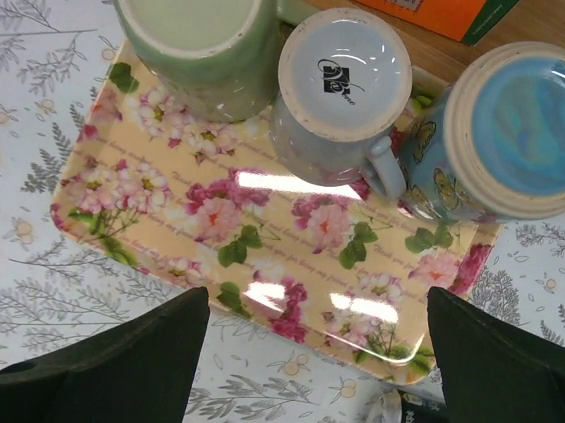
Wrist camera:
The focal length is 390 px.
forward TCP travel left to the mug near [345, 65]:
112 mm.
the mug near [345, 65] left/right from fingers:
Right by 13 mm.
